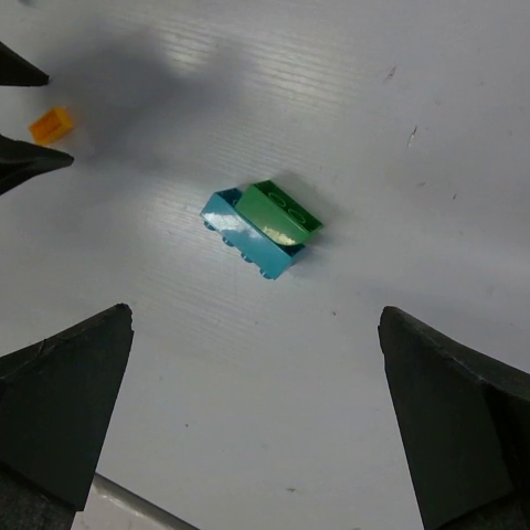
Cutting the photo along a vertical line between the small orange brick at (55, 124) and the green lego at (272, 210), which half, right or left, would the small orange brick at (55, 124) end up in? left
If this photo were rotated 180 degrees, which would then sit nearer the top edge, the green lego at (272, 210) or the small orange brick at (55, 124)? the green lego
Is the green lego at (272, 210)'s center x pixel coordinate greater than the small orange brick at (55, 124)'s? yes
